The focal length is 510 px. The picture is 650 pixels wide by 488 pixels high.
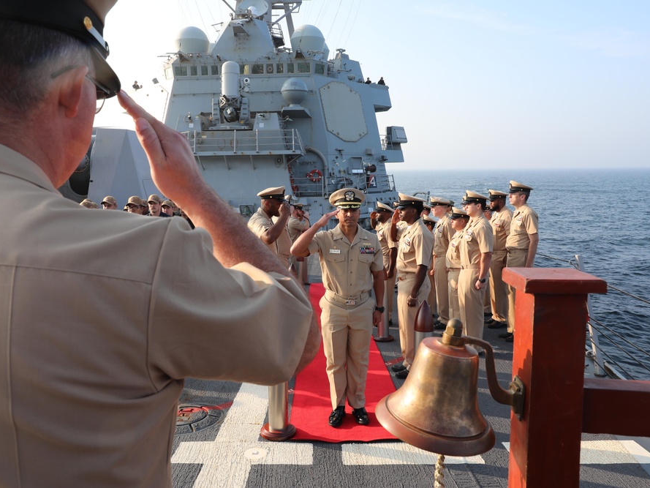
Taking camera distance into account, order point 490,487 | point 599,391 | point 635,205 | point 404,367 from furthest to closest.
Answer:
point 635,205, point 404,367, point 490,487, point 599,391

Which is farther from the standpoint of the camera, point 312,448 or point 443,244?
point 443,244

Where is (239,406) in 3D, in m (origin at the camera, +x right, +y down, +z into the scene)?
(-0.69, 1.30, 4.09)

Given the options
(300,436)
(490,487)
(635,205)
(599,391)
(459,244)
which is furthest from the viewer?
(635,205)

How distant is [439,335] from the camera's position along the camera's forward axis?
247 inches

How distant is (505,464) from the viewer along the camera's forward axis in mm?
3256

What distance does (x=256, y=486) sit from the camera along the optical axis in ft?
9.60

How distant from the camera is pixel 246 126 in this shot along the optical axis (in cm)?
1460

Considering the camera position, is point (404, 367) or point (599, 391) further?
point (404, 367)

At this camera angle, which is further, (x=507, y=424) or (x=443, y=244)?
(x=443, y=244)

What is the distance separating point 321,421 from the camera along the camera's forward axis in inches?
155

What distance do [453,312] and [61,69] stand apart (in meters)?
6.30

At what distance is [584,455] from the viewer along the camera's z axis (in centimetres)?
338

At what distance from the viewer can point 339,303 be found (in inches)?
163

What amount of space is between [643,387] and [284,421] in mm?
2676

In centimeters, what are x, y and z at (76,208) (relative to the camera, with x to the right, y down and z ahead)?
(-36, -5, 72)

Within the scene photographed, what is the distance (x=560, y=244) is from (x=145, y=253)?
89.3 feet

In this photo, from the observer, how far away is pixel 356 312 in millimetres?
4107

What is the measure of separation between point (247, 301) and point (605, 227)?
35203 mm

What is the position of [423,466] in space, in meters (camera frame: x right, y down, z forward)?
(0.62, 1.39, 3.21)

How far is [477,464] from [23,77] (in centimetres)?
330

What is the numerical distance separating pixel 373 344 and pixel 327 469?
291 cm

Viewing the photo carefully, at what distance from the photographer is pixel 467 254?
6.25 metres
